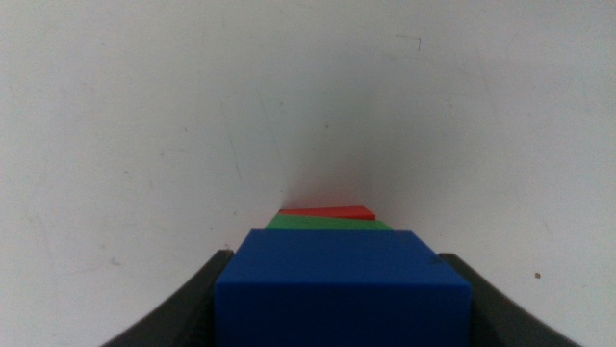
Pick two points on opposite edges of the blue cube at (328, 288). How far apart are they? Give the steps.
Real size ≈ 5.5 cm
Edge pixels: (216, 288), (470, 288)
Size in pixels = 470 - 216 = 254 px
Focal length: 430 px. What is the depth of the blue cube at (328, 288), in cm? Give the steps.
Depth = focal length × real size / size in pixels = 430 × 5.5 / 254 = 9.3 cm
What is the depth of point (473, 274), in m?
0.101
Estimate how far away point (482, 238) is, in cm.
26.4
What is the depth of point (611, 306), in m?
0.267
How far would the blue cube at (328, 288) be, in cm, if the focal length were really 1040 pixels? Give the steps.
Depth = focal length × real size / size in pixels = 1040 × 5.5 / 254 = 22.5 cm
